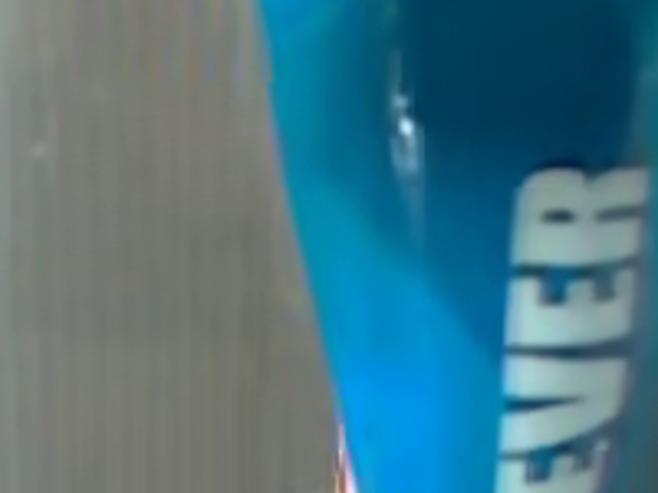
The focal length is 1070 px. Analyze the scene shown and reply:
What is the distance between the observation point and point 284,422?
178mm

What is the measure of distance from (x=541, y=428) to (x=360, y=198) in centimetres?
1.5

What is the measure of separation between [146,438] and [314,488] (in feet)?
0.095

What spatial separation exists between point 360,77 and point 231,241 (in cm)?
11.6

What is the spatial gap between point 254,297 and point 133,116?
3.4cm

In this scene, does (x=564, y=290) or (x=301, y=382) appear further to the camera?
(x=301, y=382)

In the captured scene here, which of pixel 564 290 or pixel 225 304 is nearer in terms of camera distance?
pixel 564 290

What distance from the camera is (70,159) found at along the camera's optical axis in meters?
0.163

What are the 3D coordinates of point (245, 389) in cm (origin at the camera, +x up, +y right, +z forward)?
(-2.3, -1.3, 17.6)

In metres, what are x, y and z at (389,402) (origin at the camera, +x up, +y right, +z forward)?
(-0.009, 0.004, 0.058)

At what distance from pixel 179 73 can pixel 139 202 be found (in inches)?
0.80

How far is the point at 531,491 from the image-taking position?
2.19 inches

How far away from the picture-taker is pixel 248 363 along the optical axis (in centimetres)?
17.4

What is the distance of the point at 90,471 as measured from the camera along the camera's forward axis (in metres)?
0.176

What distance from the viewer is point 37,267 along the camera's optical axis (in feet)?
0.546

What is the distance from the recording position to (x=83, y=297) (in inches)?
6.62

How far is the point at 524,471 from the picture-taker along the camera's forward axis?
0.182ft

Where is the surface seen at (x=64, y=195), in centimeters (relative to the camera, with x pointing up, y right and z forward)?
(0.7, -3.8, 16.4)

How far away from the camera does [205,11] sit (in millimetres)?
160

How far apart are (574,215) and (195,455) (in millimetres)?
134
